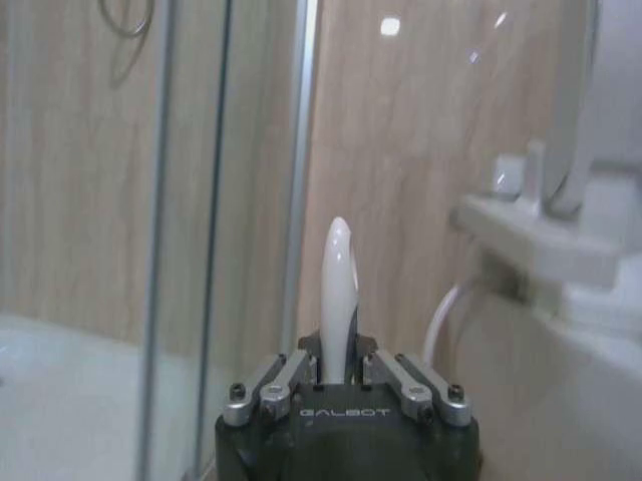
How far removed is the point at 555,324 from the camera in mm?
361

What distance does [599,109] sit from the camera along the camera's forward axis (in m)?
0.363

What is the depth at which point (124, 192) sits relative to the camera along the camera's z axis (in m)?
0.853

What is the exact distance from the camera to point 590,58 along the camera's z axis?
363 mm

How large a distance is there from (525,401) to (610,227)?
0.612 feet

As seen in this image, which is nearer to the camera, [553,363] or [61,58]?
[553,363]

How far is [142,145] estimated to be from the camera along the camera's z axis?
844 mm

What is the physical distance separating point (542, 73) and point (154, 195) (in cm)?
76.9

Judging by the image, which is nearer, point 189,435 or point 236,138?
point 189,435

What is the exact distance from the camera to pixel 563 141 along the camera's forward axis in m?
0.401

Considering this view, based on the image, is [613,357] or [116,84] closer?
[613,357]

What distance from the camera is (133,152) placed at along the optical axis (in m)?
0.845

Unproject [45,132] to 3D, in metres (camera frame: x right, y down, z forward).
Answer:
(-0.767, -0.230, 0.879)

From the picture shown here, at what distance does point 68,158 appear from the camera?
872mm

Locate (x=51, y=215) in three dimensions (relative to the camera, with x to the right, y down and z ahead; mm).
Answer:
(-756, -60, 886)

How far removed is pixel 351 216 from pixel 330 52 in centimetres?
29.5

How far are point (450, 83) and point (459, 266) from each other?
306mm

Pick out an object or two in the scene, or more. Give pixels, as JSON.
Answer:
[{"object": "handle", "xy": [338, 290]}]
